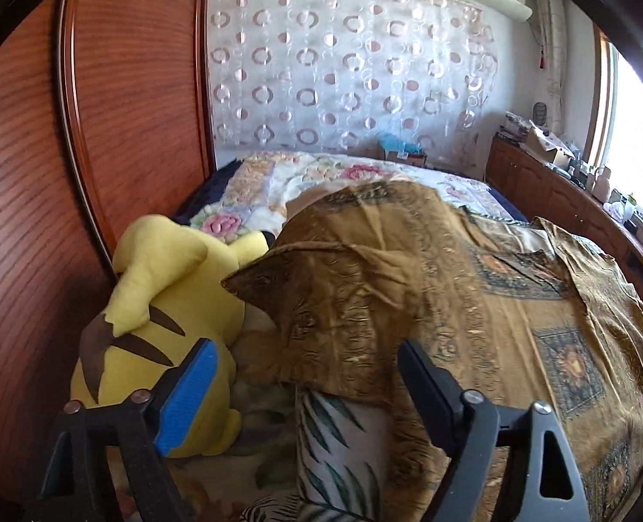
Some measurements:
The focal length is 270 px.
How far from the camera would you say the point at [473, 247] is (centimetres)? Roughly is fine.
Maybe 24 cm.
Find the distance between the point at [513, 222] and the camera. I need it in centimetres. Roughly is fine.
35 cm or so.
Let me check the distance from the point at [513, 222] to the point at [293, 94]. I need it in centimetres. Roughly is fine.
My estimate is 170 cm.
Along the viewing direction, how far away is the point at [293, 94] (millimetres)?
Roughly 1573 mm from the viewpoint.
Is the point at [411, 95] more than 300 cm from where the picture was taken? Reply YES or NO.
NO
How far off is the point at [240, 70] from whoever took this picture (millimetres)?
The camera is 1431 mm from the point at [240, 70].
